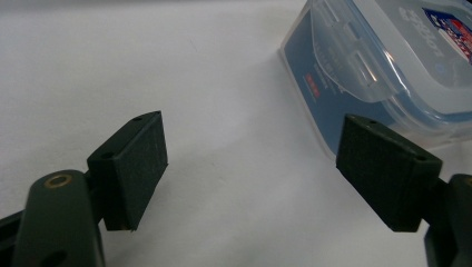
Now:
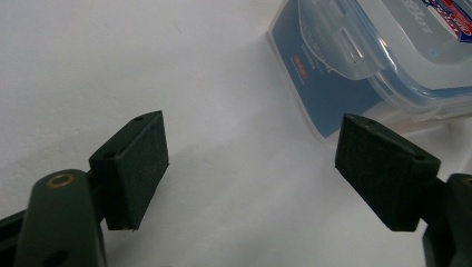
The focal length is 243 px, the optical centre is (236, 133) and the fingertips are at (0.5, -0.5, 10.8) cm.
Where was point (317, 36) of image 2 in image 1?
[330, 57]
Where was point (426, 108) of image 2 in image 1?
[439, 131]
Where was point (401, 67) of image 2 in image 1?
[414, 91]
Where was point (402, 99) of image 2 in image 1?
[415, 122]
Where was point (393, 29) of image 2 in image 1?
[406, 54]
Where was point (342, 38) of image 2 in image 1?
[356, 61]
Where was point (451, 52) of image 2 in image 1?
[463, 76]
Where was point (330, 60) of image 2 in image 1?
[342, 81]
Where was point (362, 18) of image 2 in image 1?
[375, 42]
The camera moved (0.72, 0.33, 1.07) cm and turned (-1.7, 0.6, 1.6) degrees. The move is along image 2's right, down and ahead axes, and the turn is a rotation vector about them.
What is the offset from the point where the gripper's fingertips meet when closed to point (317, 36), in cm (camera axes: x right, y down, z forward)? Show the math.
Match in image 1: (330, 57)
Lens distortion: small
Without the rotation = (330, 57) rotated by (1.7, -0.6, -1.6) degrees = (326, 47)
Parallax in y = 47 - 36 = 11 px
Pixels from centre = 47 - 133 = -86 px
Depth = (focal length * move down - pixels from centre * move ahead) / parallax = (243 * 0.33 - (-86) * 1.07) / 11 = (80.19 - (-92.02)) / 11 = 172.21 / 11 = 15.7 cm
Right of the camera = (x - centre x) * depth / focal length = (317 - 236) * 15.7 / 243 = 5.2 cm
Down from the camera = (y - centre y) * depth / focal length = (36 - 133) * 15.7 / 243 = -6.3 cm
Offset = (right, down, depth) - fingertips = (5.2, -6.3, 15.7) - (0.5, -0.5, 10.8) = (4.7, -5.8, 4.9) cm
Between the fingers? no
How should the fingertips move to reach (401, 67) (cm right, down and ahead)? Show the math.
Match in image 1: (414, 91)
Lens distortion: small
Without the rotation = (414, 91) rotated by (1.7, -0.6, -1.6) degrees = (410, 79)
Parallax in y = 79 - 67 = 12 px
Pixels from centre = 79 - 133 = -54 px
Depth = (focal length * move down - pixels from centre * move ahead) / parallax = (243 * 0.33 - (-54) * 1.07) / 12 = (80.19 - (-57.78)) / 12 = 137.97 / 12 = 11.5 cm
Right of the camera = (x - centre x) * depth / focal length = (401 - 236) * 11.5 / 243 = 7.8 cm
Down from the camera = (y - centre y) * depth / focal length = (67 - 133) * 11.5 / 243 = -3.1 cm
Offset = (right, down, depth) - fingertips = (7.8, -3.1, 11.5) - (0.5, -0.5, 10.8) = (7.3, -2.6, 0.7) cm
Between the fingers? no
